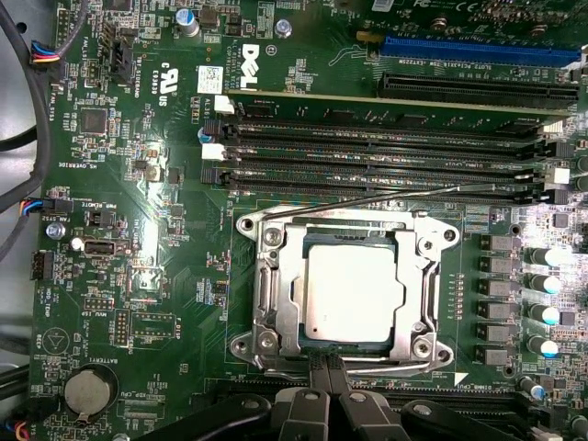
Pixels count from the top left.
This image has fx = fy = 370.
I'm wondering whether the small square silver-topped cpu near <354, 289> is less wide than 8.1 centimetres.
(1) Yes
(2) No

1

